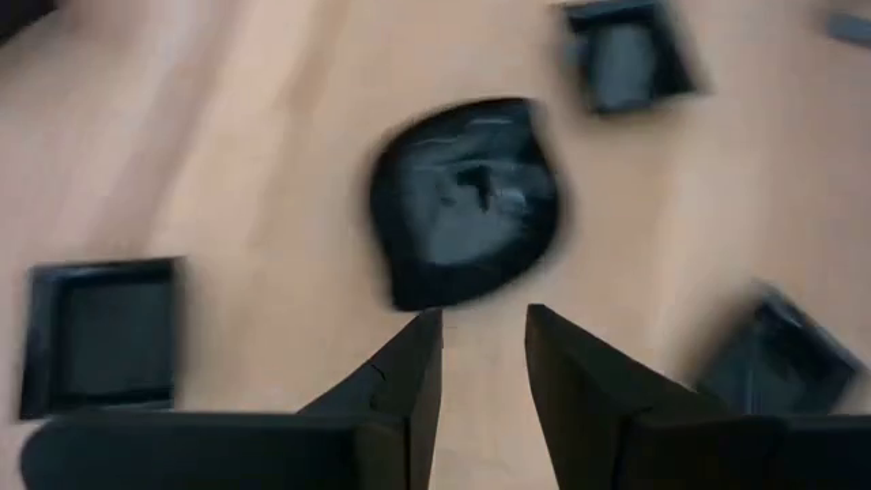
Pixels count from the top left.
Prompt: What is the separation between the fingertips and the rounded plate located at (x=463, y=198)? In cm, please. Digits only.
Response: 9.7

